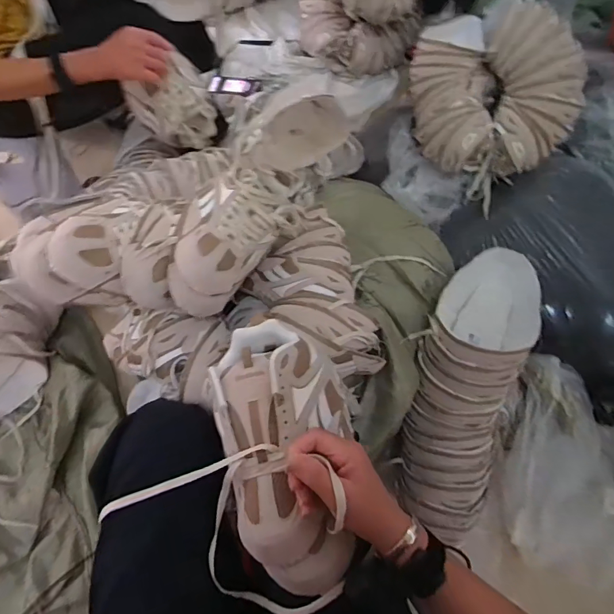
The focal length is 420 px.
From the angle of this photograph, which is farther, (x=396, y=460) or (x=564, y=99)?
(x=564, y=99)

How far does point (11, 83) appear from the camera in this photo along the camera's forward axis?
27.91 inches

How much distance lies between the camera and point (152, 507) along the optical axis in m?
0.451

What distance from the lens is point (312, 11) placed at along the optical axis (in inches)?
46.95

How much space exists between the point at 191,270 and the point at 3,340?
506 millimetres

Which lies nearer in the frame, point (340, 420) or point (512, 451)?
point (340, 420)

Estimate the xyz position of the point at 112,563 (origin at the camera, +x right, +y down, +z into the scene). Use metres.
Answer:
(-0.200, 0.263, 0.433)

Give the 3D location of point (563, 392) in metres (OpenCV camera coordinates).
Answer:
(0.520, 0.173, 0.856)

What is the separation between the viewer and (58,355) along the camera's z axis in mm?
890

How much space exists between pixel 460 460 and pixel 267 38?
4.400 ft

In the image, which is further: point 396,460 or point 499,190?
point 499,190

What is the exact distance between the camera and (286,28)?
1357 mm

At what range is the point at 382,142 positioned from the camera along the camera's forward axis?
1149mm

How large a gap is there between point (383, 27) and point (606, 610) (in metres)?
1.487

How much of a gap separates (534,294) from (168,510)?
654mm

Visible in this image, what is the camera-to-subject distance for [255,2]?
140.7 centimetres

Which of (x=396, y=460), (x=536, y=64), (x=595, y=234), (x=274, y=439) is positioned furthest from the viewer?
(x=595, y=234)

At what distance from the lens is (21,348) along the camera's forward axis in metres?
0.825

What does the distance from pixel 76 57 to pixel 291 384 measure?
63.4cm

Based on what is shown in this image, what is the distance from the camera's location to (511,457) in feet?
2.697

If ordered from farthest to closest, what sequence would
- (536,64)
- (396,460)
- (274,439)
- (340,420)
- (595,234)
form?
(595,234) → (536,64) → (396,460) → (340,420) → (274,439)

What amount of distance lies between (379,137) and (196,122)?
1.710 feet

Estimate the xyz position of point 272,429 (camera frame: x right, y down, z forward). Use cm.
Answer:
(-3.6, 12.8, 44.0)
